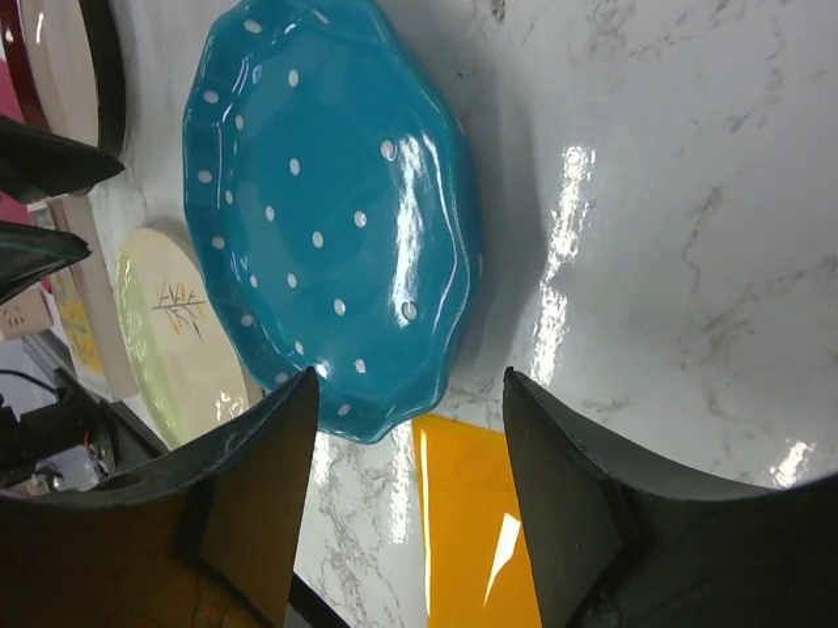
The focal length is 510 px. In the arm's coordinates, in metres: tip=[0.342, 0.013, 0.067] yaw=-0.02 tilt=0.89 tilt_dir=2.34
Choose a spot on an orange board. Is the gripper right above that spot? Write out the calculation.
Orange board: pixel (478, 572)
Spot straight below the gripper: (514, 336)
Error right in the image ~ -0.013 m
Error up in the image ~ -0.117 m
Image right, in the arm's axes = (cos(yaw), sin(yaw)) = (cos(-0.02), sin(-0.02)) = (1.000, -0.020)
Image up, in the arm's axes = (-sin(yaw), cos(yaw)) = (0.020, 1.000)
Move = error right * image right + error up * image up = -0.013 * (1.000, -0.020) + (-0.117) * (0.020, 1.000) = (-0.015, -0.117) m
Goal = tip + move = (0.342, 0.013) + (-0.015, -0.117) = (0.327, -0.104) m
Distance to move = sqrt((-0.015)**2 + (-0.117)**2) = 0.118 m
Lined up (within 0.02 m)? 0.118 >= 0.02, so no
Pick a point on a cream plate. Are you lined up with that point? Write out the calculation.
Cream plate: pixel (193, 385)
Spot straight below the gripper: (514, 336)
Error right in the image ~ -0.285 m
Error up in the image ~ -0.105 m
Image right, in the arm's axes = (cos(yaw), sin(yaw)) = (cos(-0.02), sin(-0.02)) = (1.000, -0.020)
Image up, in the arm's axes = (-sin(yaw), cos(yaw)) = (0.020, 1.000)
Move = error right * image right + error up * image up = -0.285 * (1.000, -0.020) + (-0.105) * (0.020, 1.000) = (-0.287, -0.099) m
Goal = tip + move = (0.342, 0.013) + (-0.287, -0.099) = (0.055, -0.086) m
Distance to move = sqrt((-0.287)**2 + (-0.099)**2) = 0.304 m
Lined up (within 0.02 m)? 0.304 >= 0.02, so no
